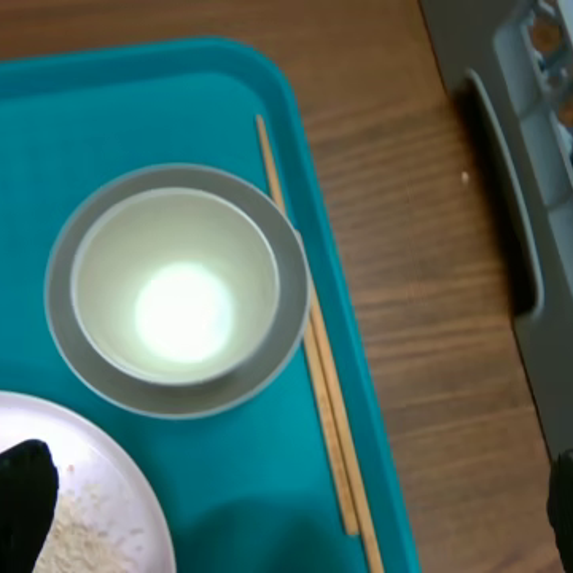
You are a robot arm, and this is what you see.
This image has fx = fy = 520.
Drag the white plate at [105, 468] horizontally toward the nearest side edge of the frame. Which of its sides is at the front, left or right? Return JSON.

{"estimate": "left"}

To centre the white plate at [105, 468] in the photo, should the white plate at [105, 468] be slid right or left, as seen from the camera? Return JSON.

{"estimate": "right"}

